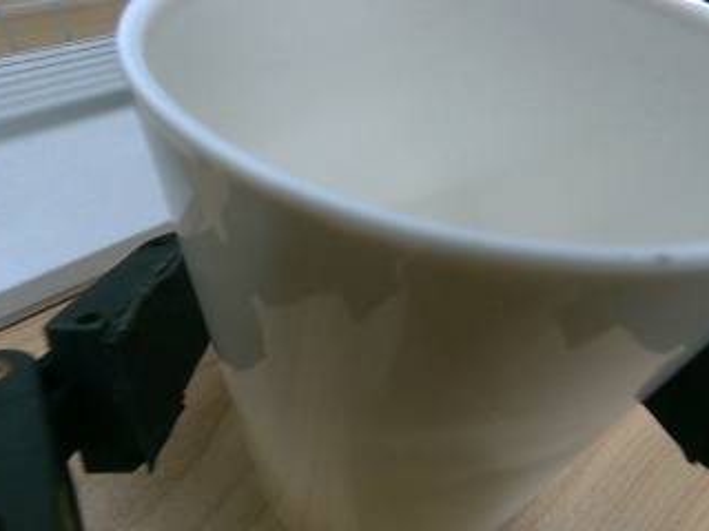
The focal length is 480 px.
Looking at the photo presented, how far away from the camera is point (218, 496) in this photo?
0.114 meters

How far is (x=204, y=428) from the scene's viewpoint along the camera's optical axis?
0.125 meters

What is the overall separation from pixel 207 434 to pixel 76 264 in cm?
6.6

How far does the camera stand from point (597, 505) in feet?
0.386

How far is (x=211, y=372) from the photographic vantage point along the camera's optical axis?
0.132m

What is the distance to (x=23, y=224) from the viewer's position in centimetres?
15.3

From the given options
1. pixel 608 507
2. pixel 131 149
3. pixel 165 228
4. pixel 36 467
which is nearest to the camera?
pixel 36 467

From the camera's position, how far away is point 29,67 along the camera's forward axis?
0.222 m

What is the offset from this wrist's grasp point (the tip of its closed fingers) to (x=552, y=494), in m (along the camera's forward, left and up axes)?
(0.007, -0.036, -0.056)

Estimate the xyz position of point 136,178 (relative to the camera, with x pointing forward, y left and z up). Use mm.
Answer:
(171, 77, 31)

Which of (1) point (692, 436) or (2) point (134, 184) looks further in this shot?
(2) point (134, 184)

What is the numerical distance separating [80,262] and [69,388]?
87 mm

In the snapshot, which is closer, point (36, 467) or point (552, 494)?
point (36, 467)

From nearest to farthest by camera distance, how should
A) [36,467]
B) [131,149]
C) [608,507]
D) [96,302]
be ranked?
[36,467], [96,302], [608,507], [131,149]

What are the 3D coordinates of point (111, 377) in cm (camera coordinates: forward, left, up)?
(7.0, 3.5, -1.6)

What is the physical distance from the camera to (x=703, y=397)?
7.3 cm

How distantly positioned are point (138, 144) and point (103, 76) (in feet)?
0.201

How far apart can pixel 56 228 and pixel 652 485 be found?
0.187 metres

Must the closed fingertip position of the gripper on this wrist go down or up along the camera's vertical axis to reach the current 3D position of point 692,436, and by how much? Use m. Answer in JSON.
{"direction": "down", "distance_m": 0.026}

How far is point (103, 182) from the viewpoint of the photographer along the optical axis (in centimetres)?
16.8

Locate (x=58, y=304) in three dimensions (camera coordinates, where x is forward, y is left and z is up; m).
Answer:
(0.147, 0.089, -0.012)

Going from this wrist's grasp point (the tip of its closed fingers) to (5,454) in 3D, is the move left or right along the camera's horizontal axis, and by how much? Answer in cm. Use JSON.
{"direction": "left", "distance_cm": 5.3}

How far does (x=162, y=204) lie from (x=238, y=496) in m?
0.097

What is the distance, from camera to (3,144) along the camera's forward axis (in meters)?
0.179

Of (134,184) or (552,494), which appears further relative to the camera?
(134,184)

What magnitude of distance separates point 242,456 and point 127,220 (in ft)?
0.280

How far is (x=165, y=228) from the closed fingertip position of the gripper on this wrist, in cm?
8.8
